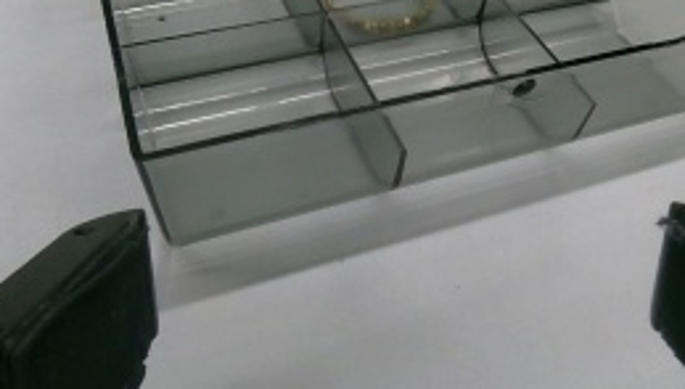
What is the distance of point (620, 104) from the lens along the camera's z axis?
0.538ft

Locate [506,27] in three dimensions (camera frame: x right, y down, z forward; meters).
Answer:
(0.056, -0.056, 0.194)

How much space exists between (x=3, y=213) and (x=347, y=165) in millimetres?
97

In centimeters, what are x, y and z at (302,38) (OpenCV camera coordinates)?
(-1.3, -5.0, 18.4)

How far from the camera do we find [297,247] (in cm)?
15.8

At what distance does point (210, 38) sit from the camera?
17.1 cm

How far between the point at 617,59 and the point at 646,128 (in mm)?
60

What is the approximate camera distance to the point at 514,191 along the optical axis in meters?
0.17

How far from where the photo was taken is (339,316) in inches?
5.73

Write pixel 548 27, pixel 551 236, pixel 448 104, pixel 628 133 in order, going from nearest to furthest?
pixel 448 104
pixel 551 236
pixel 628 133
pixel 548 27

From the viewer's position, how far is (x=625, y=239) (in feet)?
0.54

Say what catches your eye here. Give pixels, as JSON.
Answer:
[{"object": "clear grey box", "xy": [443, 133]}]

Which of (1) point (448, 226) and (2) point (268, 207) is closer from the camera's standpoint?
(2) point (268, 207)

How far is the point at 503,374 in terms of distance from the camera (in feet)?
0.46

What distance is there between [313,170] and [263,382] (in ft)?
0.17

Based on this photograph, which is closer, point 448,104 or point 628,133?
point 448,104

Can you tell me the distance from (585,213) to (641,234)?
0.02 meters

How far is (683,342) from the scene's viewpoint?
8.2 cm
